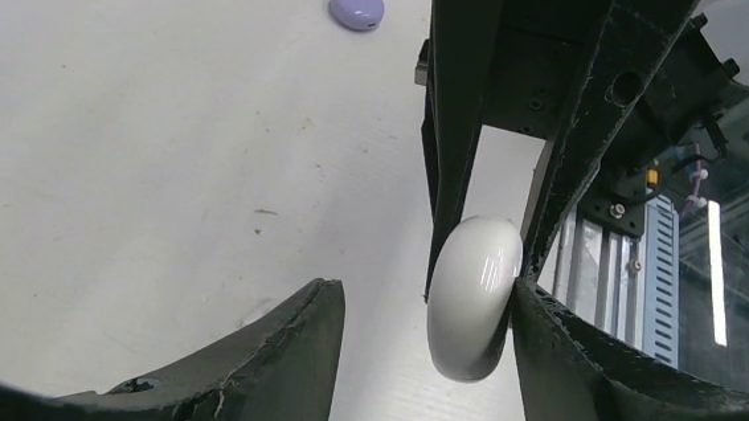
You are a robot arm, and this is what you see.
Operator: What would you say the width of the white earbud @ 478,268 is? Report lengths in cm. Leave out the unit.
Robot: 2.1
Operator: Estimate the distance that separates the lavender puck @ 357,4 and the white earbud @ 478,268. Report lengths in cm. Leave out the unit.
Robot: 39.3
Operator: What depth does the camera see the lavender puck @ 357,4 at? Report lengths in cm. Leave out the unit.
Robot: 46.6
Operator: How long does the white earbud @ 478,268 measure from end to end? Report lengths in cm. Leave out the unit.
Robot: 4.8
